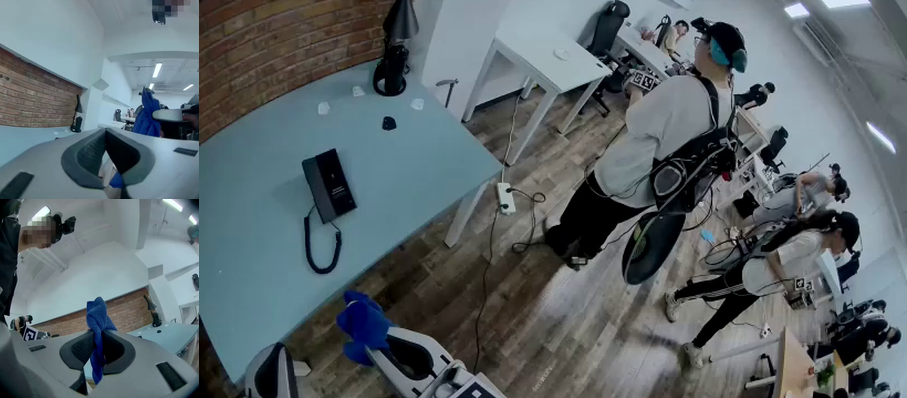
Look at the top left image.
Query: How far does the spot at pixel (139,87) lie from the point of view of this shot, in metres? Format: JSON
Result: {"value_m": 5.03}
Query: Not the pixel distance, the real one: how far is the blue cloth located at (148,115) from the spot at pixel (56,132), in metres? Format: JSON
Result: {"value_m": 0.97}
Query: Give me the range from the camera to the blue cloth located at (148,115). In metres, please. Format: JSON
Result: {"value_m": 0.18}
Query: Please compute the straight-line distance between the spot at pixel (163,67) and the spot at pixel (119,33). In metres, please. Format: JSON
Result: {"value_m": 2.86}
